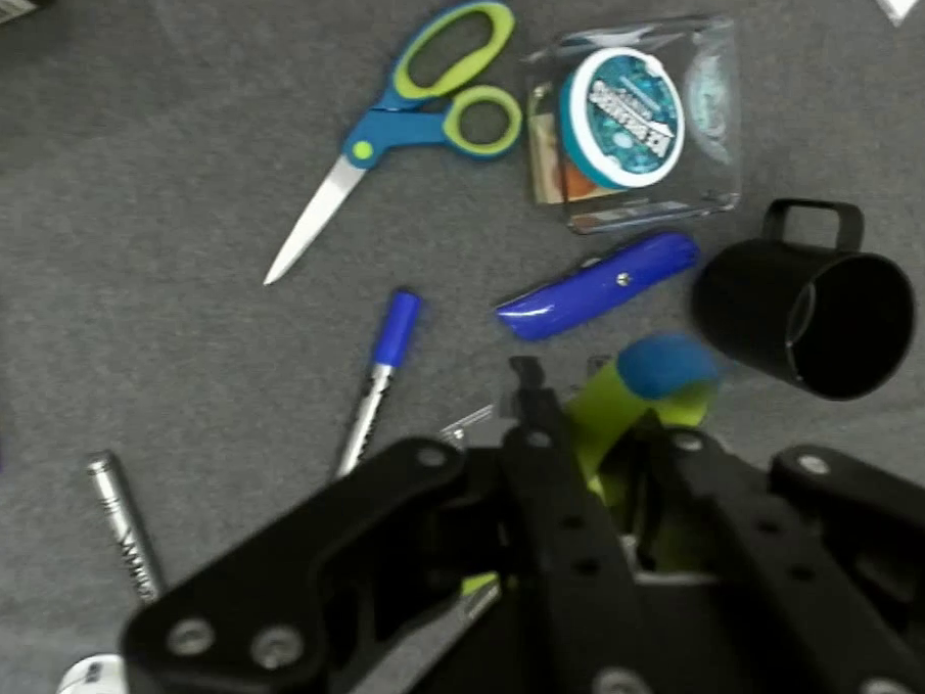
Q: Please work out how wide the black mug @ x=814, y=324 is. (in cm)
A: 11.1 centimetres
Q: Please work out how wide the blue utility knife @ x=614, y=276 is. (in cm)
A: 3.4 centimetres
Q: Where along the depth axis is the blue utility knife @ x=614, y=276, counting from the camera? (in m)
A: 0.469 metres
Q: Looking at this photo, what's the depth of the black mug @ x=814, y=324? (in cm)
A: 48.3 centimetres
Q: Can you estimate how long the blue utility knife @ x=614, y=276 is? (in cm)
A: 12.8 centimetres
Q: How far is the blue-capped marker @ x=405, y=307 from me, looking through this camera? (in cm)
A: 44.3 centimetres
